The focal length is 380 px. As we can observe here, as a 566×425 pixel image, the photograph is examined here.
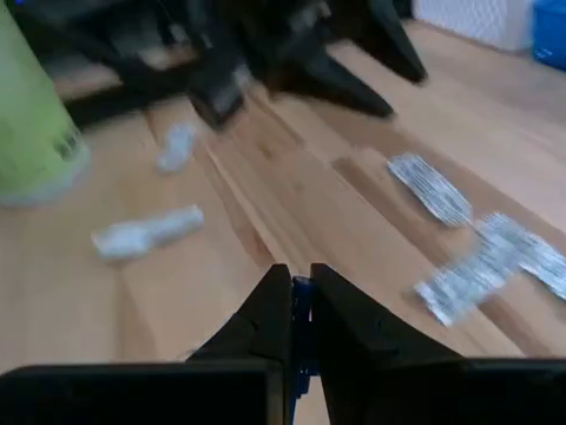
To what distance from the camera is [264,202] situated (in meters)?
0.316

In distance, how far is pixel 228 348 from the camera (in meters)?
0.061

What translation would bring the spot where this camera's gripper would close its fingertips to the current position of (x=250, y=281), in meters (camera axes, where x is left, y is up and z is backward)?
(0.028, -0.029, -0.152)

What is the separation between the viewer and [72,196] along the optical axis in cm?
35.5

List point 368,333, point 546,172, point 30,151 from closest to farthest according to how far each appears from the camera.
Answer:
point 368,333
point 546,172
point 30,151

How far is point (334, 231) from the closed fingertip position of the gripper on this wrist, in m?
0.178

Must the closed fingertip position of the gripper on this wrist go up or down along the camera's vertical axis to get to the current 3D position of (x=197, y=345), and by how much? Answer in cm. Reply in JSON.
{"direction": "down", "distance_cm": 6.3}

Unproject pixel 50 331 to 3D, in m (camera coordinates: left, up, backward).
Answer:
(0.157, -0.080, -0.251)

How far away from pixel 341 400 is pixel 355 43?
0.238 metres

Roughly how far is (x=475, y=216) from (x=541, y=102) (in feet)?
0.581

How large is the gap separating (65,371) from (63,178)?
38.3cm

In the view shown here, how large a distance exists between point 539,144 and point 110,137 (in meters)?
0.422

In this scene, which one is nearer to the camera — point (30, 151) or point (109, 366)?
point (109, 366)

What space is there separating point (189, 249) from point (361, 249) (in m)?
0.127

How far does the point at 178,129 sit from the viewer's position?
0.416 m

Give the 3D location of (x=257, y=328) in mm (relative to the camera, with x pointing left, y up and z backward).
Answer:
(5, -21, -68)

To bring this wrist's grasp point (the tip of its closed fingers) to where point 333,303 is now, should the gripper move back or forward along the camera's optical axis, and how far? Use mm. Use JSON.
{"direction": "back", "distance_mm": 30}

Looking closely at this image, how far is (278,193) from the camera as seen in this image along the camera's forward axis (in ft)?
1.058

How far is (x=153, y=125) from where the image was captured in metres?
0.431

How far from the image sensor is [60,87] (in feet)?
1.700

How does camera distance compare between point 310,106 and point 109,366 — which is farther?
point 310,106

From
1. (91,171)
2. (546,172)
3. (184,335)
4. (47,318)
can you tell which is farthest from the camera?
(91,171)

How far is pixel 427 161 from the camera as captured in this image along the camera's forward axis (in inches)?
12.95

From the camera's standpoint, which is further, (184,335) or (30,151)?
(30,151)

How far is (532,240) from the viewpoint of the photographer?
25.7 cm

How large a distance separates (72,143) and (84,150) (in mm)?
20

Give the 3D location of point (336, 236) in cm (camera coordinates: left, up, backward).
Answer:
(-3.9, -1.8, -28.1)
